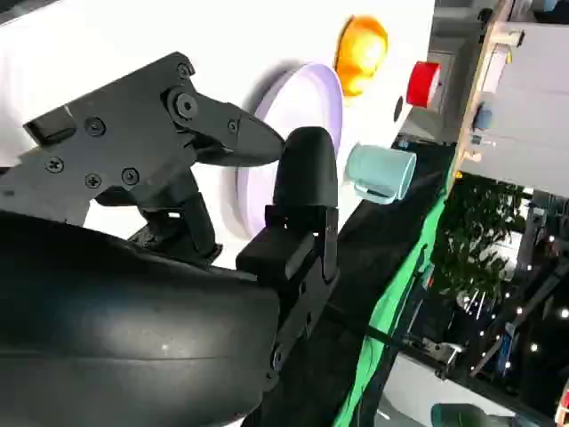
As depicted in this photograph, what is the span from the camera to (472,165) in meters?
2.405

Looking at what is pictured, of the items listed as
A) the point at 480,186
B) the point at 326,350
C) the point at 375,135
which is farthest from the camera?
the point at 480,186

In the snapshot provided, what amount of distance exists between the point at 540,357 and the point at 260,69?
5811mm

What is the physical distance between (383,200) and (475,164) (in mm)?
2201

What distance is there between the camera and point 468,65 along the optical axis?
6.065ft

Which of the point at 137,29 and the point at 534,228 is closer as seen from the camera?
the point at 137,29

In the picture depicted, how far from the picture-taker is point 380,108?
25.26 inches

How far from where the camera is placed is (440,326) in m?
3.325

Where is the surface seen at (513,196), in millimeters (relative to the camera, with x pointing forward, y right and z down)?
(3930, 2602, -235)

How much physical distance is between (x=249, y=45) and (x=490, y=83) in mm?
2041

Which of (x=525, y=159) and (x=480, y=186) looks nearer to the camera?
(x=525, y=159)

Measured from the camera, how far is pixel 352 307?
908mm

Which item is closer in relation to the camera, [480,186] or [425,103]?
[425,103]

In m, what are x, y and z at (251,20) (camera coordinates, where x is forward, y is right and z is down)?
(0.275, -0.027, -0.157)

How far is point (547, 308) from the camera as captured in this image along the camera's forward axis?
15.477 ft

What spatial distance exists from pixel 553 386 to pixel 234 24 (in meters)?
5.907

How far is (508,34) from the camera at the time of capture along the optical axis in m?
1.681

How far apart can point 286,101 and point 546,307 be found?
5.816 m

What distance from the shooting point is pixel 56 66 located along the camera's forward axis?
0.553 ft

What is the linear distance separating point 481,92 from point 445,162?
107.6 cm

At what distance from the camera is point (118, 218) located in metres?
0.231

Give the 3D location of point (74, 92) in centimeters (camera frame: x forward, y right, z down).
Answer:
(17.9, -10.9, -6.5)

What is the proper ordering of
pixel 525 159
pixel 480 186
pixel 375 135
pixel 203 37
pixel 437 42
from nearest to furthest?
1. pixel 203 37
2. pixel 375 135
3. pixel 437 42
4. pixel 525 159
5. pixel 480 186
